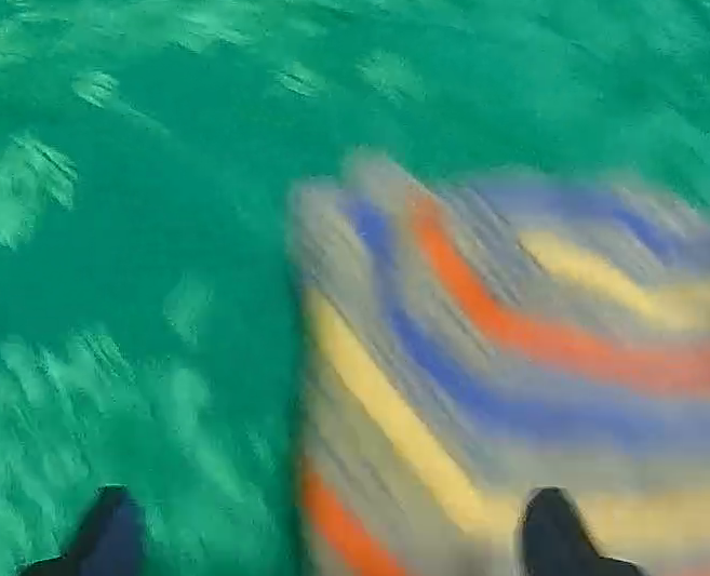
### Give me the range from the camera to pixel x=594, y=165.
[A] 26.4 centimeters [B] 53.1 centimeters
A

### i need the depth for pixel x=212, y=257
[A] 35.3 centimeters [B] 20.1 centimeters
B

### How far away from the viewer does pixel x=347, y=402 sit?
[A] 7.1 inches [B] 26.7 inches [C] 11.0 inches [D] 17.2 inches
A

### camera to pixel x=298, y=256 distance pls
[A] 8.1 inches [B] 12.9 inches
A

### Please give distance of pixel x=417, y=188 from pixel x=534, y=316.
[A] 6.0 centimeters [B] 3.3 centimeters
A

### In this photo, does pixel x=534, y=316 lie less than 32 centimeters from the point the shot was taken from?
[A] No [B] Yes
B

